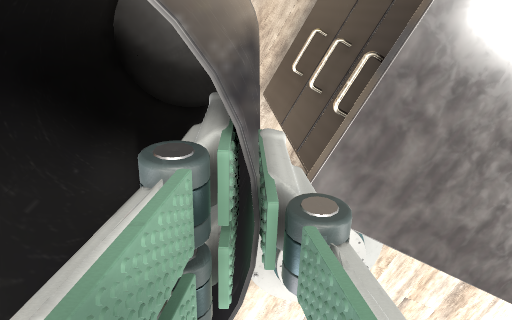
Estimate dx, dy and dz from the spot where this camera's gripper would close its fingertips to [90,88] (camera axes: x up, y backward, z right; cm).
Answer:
(8.6, -29.2, -18.2)

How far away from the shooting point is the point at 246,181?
0.777ft

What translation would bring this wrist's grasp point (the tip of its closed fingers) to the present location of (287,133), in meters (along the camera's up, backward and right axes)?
(0.067, -0.781, 0.076)

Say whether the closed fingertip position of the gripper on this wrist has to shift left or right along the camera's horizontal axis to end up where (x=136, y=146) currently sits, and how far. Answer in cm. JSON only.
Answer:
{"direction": "left", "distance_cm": 12.5}

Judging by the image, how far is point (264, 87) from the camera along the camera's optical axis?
136.9 cm

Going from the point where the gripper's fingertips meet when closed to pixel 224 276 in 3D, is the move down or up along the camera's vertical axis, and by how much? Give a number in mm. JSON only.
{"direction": "down", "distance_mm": 33}

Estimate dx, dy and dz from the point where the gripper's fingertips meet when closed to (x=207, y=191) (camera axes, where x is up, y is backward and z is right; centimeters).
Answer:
(-0.3, 5.7, -1.0)

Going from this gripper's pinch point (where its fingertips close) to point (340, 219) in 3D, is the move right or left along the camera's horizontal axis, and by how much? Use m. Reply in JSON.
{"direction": "right", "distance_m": 0.028}

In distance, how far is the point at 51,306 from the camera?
0.063 meters

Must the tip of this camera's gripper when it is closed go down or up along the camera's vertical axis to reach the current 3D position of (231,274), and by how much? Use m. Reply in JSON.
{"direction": "down", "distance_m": 0.034}

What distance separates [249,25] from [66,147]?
19.5cm

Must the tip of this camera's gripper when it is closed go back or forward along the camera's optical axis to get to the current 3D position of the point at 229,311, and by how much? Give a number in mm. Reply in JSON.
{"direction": "back", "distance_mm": 19}

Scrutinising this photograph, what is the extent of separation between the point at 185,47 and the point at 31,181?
318 mm

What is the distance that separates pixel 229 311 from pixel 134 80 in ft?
1.619

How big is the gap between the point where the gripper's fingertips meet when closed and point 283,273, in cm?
5.4

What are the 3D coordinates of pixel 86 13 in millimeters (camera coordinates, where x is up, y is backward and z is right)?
(161, -457, -186)

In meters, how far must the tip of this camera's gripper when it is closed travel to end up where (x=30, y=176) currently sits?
0.219

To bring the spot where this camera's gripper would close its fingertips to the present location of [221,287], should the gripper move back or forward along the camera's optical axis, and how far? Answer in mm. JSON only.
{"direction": "back", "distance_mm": 35}

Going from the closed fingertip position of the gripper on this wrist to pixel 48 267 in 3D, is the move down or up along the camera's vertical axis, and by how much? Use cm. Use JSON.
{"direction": "down", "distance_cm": 6.1}

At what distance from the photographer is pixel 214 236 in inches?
5.82
